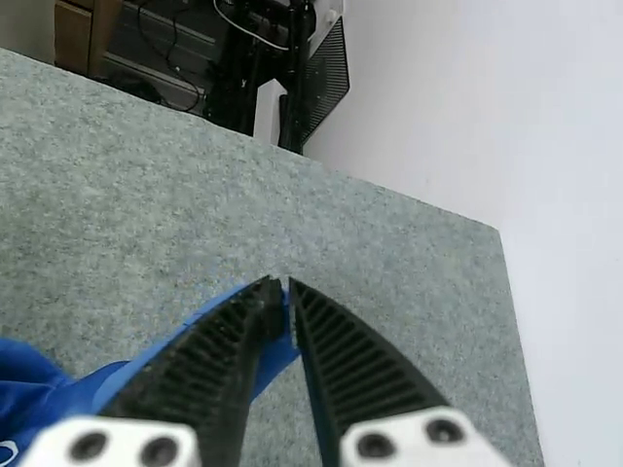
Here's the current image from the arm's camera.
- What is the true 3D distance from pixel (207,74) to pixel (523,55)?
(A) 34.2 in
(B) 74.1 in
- (A) 34.2 in
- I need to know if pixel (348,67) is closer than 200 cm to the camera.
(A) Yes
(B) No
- (A) Yes
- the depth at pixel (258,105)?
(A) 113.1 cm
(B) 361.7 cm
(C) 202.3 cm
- (A) 113.1 cm
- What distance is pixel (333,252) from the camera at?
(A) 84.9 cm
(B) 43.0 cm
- (B) 43.0 cm
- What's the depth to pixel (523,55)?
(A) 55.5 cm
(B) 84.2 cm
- (A) 55.5 cm
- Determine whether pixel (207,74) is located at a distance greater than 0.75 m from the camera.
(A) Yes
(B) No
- (A) Yes
